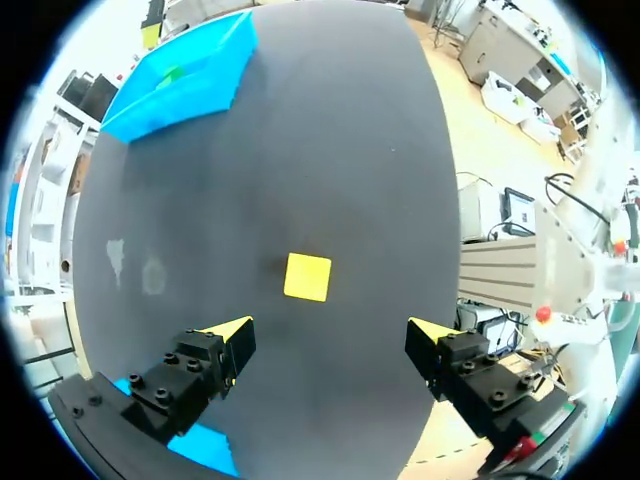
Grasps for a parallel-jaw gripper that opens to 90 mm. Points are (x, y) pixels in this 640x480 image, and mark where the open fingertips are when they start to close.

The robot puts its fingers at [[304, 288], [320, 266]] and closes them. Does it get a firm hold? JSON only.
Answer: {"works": false, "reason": "too_narrow"}

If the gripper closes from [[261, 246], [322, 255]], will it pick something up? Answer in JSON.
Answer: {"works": false, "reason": "finger_hits_object"}

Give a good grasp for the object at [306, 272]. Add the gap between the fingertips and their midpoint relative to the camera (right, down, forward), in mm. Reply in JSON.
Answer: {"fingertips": [[278, 270], [341, 280]], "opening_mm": 52, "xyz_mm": [-16, 25, 170]}

